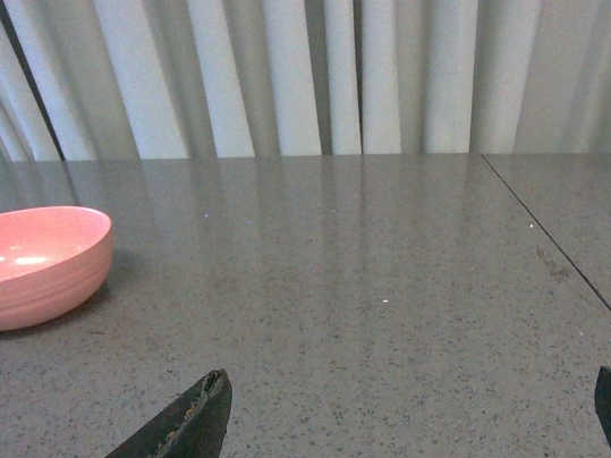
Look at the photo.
How far does the arm still need to advance before the fingertips are even with the bowl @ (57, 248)? [inches] A rough figure will do.
10
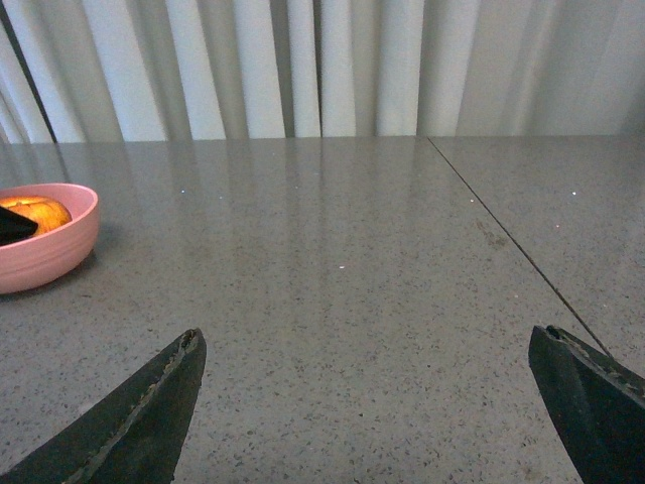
How far does the arm still need to advance before the fingertips are even with the bowl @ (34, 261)? [inches] A rough figure will do.
7
